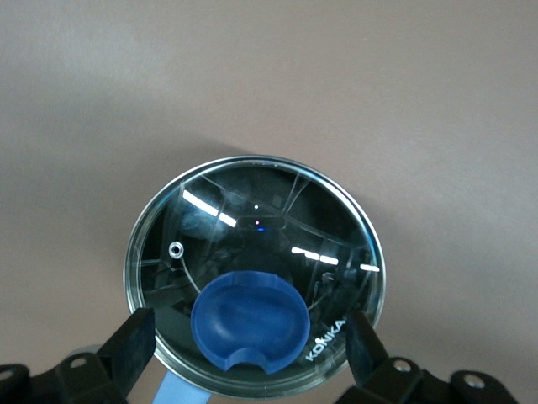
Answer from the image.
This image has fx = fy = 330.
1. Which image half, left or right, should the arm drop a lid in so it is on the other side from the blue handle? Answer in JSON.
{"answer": "right"}
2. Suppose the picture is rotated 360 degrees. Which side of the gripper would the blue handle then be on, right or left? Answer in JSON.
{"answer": "left"}
